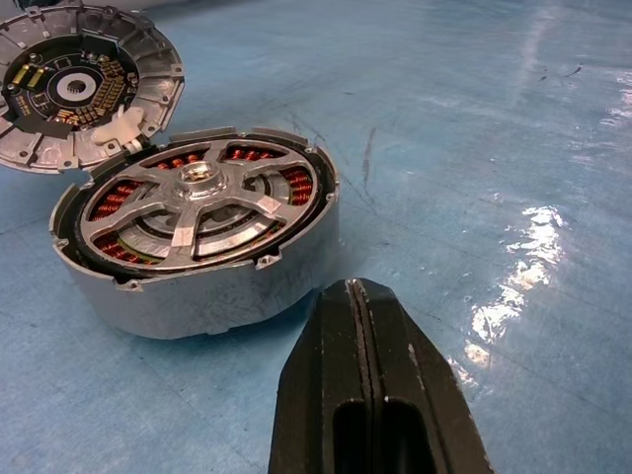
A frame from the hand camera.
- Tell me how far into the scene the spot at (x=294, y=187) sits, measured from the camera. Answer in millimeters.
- 145 mm
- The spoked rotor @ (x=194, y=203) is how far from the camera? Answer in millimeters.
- 129 mm
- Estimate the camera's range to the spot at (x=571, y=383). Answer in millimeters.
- 109 mm
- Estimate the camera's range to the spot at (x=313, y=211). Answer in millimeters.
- 127 mm
